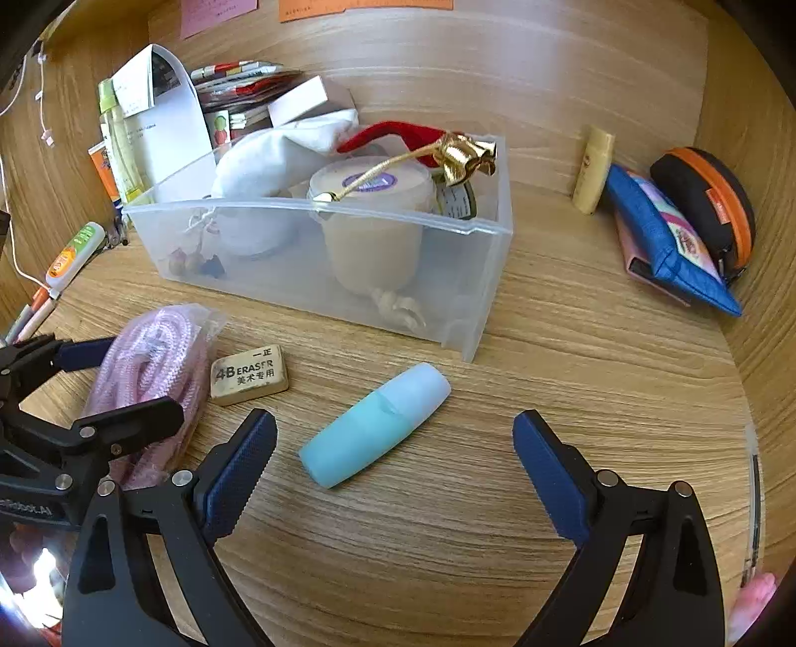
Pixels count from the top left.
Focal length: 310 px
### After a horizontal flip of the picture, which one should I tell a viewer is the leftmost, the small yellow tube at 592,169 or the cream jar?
The small yellow tube

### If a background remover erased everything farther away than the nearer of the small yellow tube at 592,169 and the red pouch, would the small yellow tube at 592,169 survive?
No

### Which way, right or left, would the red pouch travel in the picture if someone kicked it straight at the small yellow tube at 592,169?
Right

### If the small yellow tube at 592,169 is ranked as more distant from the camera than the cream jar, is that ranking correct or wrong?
Correct

